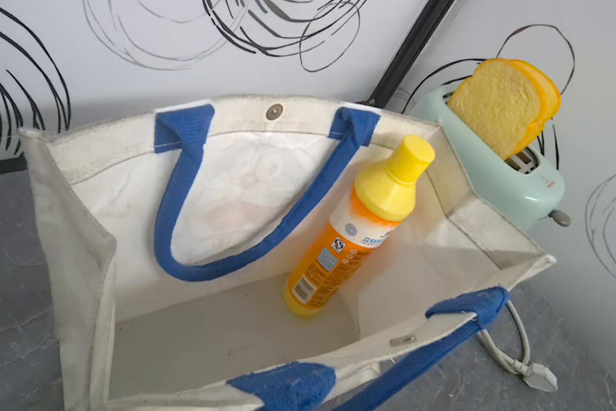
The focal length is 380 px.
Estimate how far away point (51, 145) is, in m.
0.18
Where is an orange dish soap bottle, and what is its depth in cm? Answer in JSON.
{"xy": [379, 203], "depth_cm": 30.5}
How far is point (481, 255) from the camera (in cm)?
29.6
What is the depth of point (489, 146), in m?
0.50
